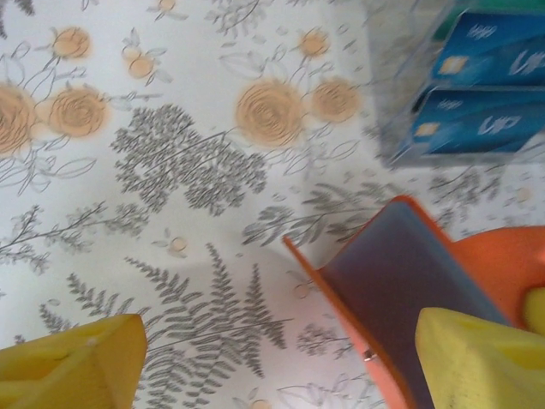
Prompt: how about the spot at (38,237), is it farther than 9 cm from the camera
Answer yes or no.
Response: yes

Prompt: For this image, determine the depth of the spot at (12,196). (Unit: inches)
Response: roughly 6.8 in

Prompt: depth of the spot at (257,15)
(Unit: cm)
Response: roughly 20.3 cm

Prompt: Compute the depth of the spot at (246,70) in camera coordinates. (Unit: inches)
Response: roughly 7.8 in

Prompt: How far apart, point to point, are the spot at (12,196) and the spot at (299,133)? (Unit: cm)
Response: roughly 15.8 cm

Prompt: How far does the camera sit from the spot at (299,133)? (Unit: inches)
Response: roughly 7.9 in

